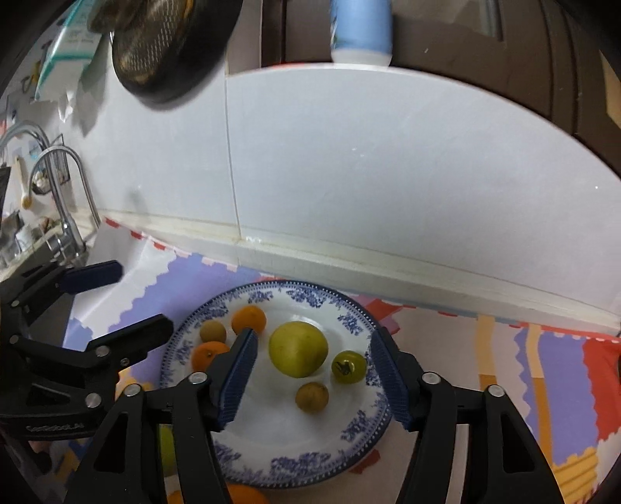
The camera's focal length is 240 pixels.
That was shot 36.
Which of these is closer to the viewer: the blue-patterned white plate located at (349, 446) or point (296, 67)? blue-patterned white plate located at (349, 446)
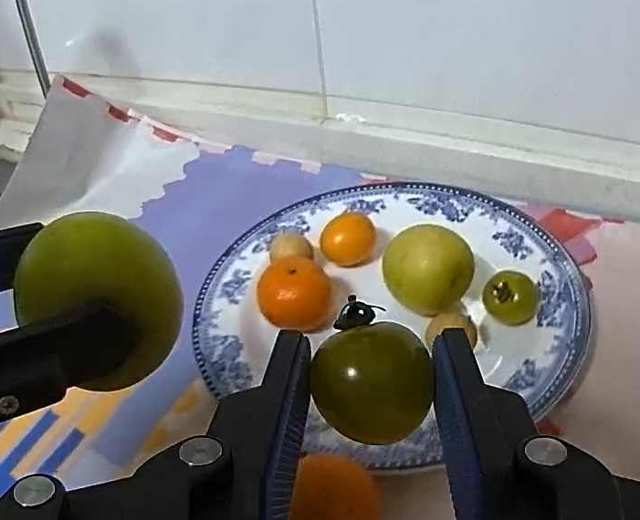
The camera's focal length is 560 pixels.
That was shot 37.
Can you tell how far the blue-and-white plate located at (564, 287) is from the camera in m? 0.293
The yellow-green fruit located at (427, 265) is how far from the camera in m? 0.285
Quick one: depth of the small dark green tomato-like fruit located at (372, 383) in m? 0.114
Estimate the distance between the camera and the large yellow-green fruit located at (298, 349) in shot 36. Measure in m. 0.177
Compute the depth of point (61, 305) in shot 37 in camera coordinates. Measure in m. 0.135
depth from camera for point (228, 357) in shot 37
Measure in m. 0.291
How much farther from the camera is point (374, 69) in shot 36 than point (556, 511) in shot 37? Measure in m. 0.078
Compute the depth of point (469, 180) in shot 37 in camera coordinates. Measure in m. 0.375
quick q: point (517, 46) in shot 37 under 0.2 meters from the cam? no
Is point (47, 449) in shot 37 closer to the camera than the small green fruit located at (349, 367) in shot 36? no
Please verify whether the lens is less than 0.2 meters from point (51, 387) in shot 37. yes
